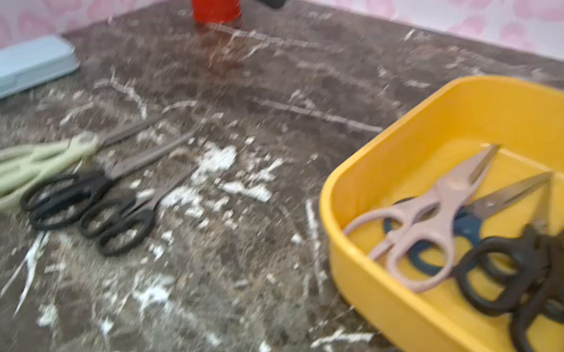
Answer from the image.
* **the spot at pixel (x=279, y=208) z distance from camera:** 30.5 centimetres
* **nearer to lens (the spot at pixel (x=287, y=265) / the spot at pixel (x=531, y=139)):** the spot at pixel (x=287, y=265)
* **the spot at pixel (x=403, y=175)–the spot at pixel (x=138, y=16) distance:** 58.9 centimetres
* **nearer item, the spot at pixel (x=403, y=175) vs the spot at pixel (x=214, y=153):** the spot at pixel (x=403, y=175)
